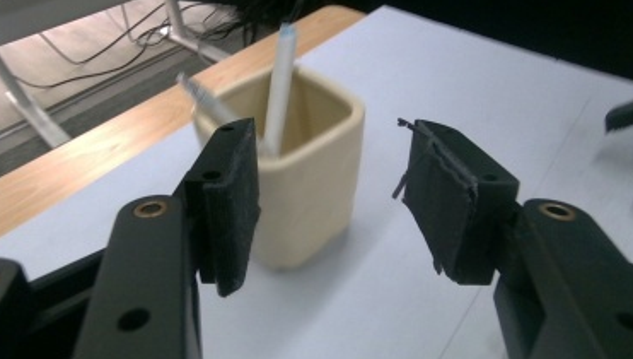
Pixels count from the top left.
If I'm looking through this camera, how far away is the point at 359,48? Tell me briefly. The distance between the lens and the point at 359,48 is 47.9 cm.
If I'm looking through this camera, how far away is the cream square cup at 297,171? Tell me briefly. The distance between the lens and the cream square cup at 297,171 is 18.8 cm.
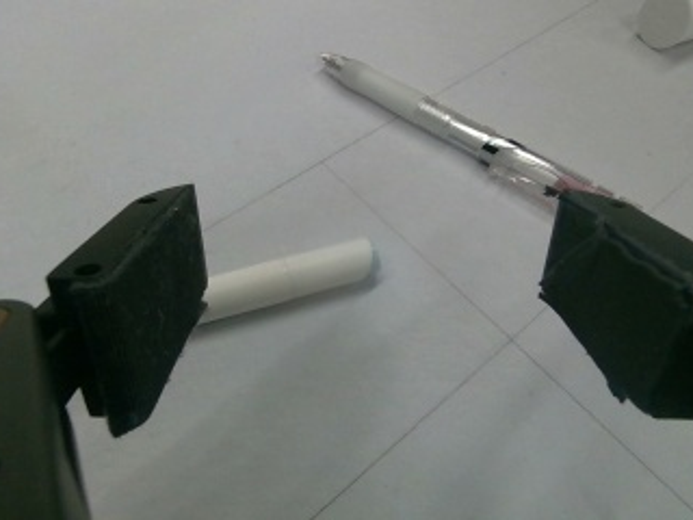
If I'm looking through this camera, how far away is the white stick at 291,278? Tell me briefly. The distance between the lens and the white stick at 291,278 is 14.1 cm.
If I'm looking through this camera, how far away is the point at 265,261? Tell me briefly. The distance between the lens and the point at 265,261 is 15.4 cm.
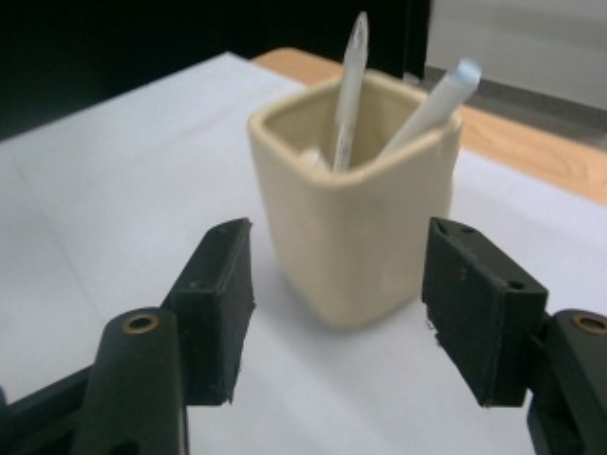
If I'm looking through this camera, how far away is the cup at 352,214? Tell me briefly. The distance between the lens and the cup at 352,214 is 16.8 cm.
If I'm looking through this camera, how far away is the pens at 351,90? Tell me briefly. The distance between the lens and the pens at 351,90 is 21.4 cm.
